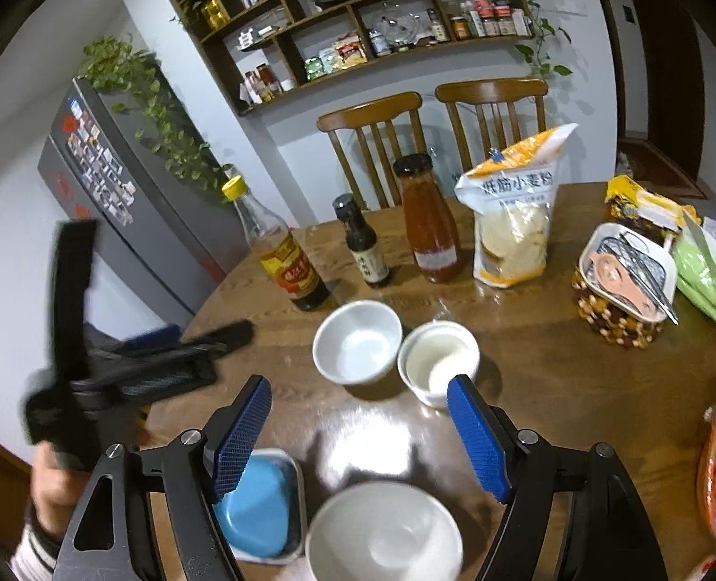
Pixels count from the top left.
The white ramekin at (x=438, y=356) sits 12.3 inches from the camera.
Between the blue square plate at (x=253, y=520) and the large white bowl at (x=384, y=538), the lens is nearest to the large white bowl.
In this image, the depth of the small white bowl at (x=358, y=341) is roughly 15.3 inches.
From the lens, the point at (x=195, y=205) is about 44.8 inches away.
